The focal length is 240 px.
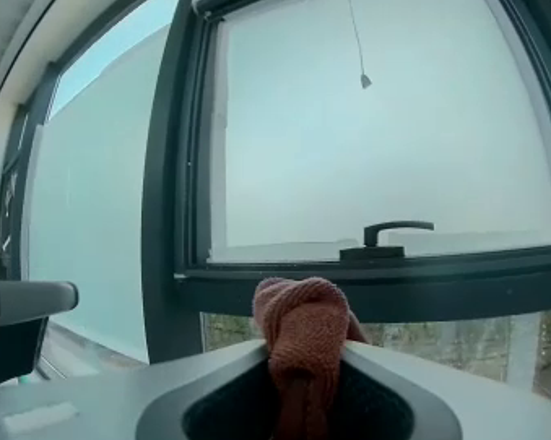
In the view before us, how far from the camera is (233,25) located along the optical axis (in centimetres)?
67.9

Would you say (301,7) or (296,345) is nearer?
(296,345)

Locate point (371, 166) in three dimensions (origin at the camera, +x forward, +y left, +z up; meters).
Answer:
(0.467, -0.192, 0.110)

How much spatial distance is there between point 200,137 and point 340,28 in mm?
457

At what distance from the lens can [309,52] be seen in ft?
1.814

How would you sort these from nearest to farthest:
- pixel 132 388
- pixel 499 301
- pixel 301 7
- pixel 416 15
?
pixel 132 388 < pixel 499 301 < pixel 416 15 < pixel 301 7

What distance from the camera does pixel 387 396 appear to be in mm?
59

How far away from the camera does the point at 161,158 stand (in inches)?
22.18

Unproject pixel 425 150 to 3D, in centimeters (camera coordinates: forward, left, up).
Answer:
(42.3, -29.3, 14.1)

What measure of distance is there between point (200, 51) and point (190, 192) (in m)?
0.416

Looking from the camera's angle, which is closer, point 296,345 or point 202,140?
point 296,345

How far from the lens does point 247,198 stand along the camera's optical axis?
585mm

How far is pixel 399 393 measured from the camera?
2.19 inches

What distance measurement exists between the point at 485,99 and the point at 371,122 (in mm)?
255

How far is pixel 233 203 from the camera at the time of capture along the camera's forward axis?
602 mm

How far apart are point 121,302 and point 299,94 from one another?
2.748ft

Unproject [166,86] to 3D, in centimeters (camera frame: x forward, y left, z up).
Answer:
(59.4, 29.6, 35.2)

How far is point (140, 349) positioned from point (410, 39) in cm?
115.0

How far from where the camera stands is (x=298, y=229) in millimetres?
523

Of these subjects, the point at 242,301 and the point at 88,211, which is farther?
the point at 88,211

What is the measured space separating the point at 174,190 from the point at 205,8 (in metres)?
0.579

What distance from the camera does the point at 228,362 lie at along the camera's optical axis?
0.078 meters

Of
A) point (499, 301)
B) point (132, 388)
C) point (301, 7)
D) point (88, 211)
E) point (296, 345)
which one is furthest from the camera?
point (88, 211)
